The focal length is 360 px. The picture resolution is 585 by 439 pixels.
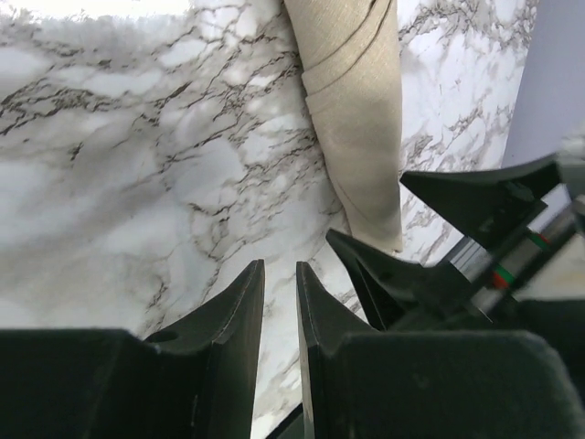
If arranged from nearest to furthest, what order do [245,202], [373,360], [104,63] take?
[373,360] < [104,63] < [245,202]

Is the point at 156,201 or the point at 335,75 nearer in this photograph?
the point at 156,201

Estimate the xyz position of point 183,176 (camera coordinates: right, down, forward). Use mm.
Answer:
(-56, -24, 179)

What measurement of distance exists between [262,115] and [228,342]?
158mm

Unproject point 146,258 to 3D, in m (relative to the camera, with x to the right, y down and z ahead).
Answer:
(-0.074, 0.017, 0.179)

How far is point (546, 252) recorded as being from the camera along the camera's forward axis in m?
0.148

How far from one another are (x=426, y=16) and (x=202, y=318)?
315 mm

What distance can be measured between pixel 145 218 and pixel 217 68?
8.0cm

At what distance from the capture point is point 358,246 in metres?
0.221

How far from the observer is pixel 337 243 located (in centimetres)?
23.8

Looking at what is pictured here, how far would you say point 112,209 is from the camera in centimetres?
15.8

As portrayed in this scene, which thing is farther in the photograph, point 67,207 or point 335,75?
point 335,75

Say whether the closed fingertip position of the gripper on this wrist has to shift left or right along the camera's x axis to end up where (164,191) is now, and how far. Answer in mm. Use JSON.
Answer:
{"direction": "left", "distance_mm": 57}

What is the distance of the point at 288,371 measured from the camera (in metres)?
0.314

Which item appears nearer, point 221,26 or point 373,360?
point 373,360

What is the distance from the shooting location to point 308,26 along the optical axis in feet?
0.593

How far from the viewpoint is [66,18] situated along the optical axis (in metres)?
0.125

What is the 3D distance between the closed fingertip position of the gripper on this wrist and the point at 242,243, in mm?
79

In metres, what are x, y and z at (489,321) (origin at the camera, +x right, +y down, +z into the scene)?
(0.078, 0.039, 0.142)

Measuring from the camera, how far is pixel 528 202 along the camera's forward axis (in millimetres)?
198

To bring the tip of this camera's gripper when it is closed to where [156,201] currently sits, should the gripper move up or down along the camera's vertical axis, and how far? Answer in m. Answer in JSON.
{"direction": "up", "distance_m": 0.029}

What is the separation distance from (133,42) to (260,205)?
0.111 m

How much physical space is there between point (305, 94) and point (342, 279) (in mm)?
175

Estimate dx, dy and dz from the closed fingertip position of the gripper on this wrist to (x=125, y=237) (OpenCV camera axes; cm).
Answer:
(-7.3, -1.2, 1.8)

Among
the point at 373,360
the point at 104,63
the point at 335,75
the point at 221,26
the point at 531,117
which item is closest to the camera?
the point at 373,360

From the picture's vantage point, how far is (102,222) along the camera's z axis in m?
0.157

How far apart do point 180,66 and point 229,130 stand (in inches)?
1.60
